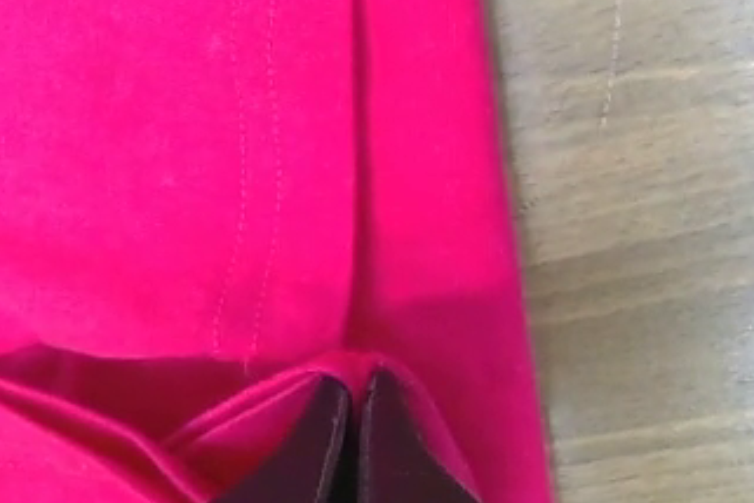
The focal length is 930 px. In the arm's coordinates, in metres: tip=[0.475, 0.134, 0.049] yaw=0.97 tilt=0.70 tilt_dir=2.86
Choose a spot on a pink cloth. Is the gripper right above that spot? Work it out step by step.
Pink cloth: pixel (69, 102)
Going straight down, the gripper lands at: (392, 355)
Offset right in the image ≈ -0.063 m
Offset up in the image ≈ 0.046 m
Image right, in the arm's axes = (cos(yaw), sin(yaw)) = (cos(0.97), sin(0.97)) = (0.565, 0.825)
Image up, in the arm's axes = (-sin(yaw), cos(yaw)) = (-0.825, 0.565)
Move = offset right · image right + offset up · image up = -0.063 · (0.565, 0.825) + 0.046 · (-0.825, 0.565) = (-0.074, -0.026) m
Target = tip + move = (0.475, 0.134) + (-0.074, -0.026) = (0.401, 0.108) m
Length of the move = √((-0.074)² + (-0.026)²) = 0.078 m
Lined up (within 0.02 m)? 0.078 ≥ 0.02, so no
